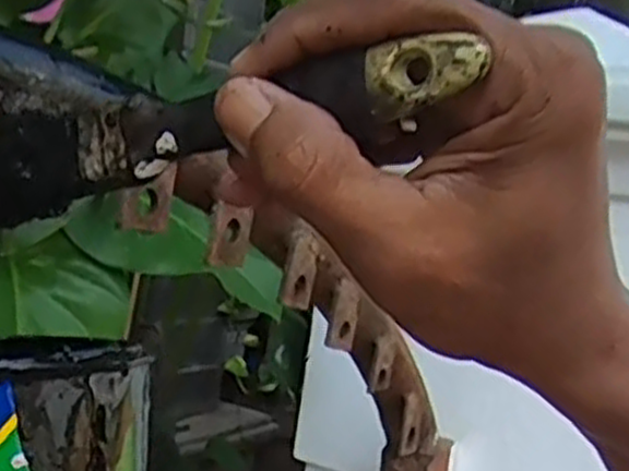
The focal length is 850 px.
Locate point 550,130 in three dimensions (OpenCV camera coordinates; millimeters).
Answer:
(53, -24, 189)

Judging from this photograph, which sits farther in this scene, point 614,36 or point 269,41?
point 614,36

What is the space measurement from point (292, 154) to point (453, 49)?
4.3cm

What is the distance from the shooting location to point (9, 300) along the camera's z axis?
23.73 inches

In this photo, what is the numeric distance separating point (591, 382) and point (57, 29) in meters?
0.664

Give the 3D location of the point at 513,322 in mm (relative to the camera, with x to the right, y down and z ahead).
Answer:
(48, 21, 206)

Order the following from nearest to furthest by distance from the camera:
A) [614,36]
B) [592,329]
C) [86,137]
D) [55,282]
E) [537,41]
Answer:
[537,41], [592,329], [86,137], [55,282], [614,36]

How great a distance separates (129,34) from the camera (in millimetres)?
828

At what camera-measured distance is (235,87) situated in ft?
0.674

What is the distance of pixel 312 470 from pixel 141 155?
0.609m

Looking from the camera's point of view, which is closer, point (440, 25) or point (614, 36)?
point (440, 25)

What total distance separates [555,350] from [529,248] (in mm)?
33

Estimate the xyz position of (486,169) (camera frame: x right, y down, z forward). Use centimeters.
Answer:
(4.0, -1.5, 19.6)

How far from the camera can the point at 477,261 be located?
19.7 cm

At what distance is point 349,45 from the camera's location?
0.649 ft

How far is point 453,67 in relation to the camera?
0.610 feet

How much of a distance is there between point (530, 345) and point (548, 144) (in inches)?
2.09

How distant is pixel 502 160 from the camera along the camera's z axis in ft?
0.632

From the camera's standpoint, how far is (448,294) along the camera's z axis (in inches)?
7.89

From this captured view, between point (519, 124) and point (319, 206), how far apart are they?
48 millimetres

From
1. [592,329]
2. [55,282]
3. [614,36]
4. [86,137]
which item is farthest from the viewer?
[614,36]

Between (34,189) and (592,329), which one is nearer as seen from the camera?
(592,329)

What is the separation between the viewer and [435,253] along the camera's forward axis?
19.6cm
